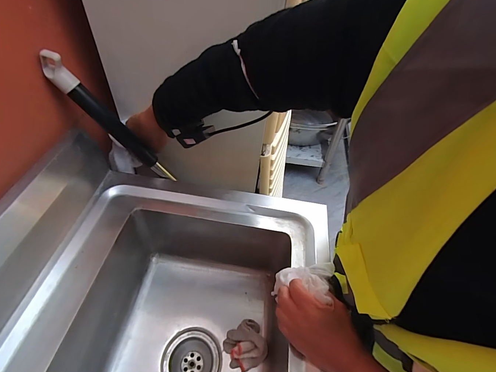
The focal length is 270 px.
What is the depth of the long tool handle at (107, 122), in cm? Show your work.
Opposite edges: (40, 51), (162, 177)
Actual span ≈ 32.7 cm
Apparent span = √((162 − 40)² + (177 − 51)²) = 175 px
Distance = focal length × actual span ÷ apparent span = 270 × 32.7 ÷ 175 = 50.5 cm
